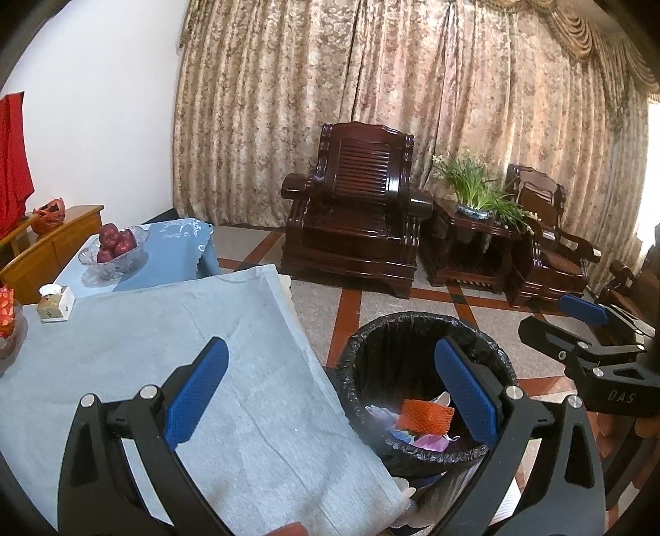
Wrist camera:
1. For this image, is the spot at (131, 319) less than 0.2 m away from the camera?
No
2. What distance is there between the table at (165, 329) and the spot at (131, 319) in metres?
It comes to 0.11 m.
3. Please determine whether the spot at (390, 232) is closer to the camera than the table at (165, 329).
No
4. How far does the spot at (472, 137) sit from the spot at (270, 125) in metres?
~1.70 m
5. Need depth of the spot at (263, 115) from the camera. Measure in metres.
Approximately 1.85 m.
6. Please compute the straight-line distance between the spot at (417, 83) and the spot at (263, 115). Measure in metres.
Best guess: 1.33 m.
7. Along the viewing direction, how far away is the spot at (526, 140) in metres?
I'd say 1.55 m.
